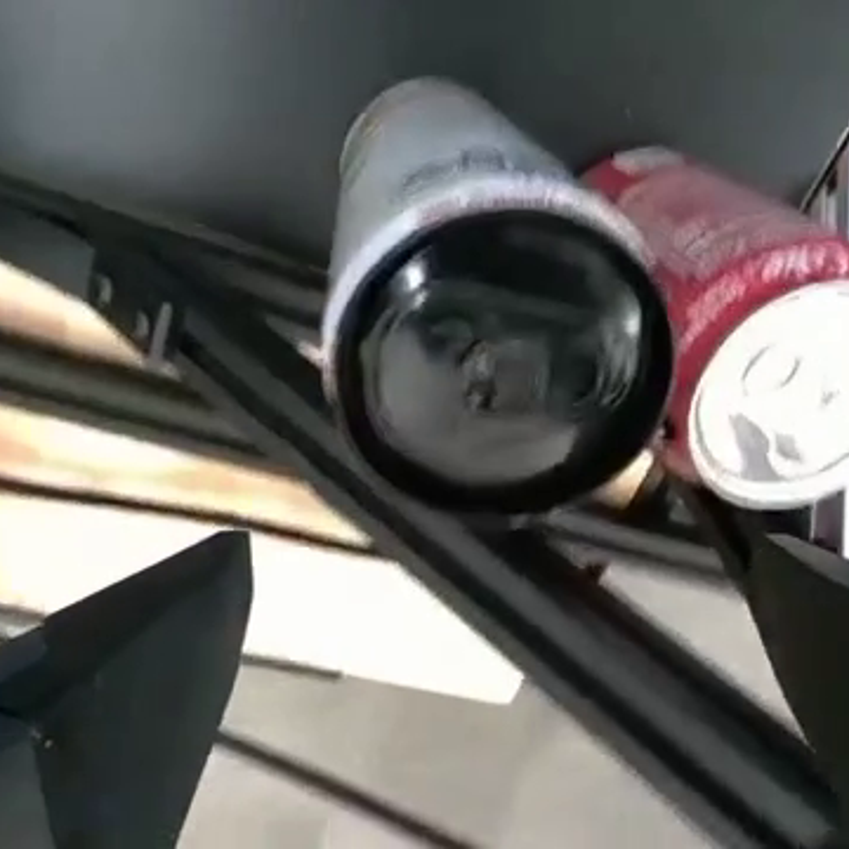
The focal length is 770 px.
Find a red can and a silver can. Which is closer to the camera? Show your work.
Red can: at (777, 354), depth ~ 16.1 cm
Silver can: at (491, 307), depth ~ 11.1 cm
Depths: 11.1 < 16.1
Closer to the camera: silver can
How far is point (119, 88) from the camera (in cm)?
23.1
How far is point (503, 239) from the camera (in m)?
0.106
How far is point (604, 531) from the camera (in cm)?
31.7
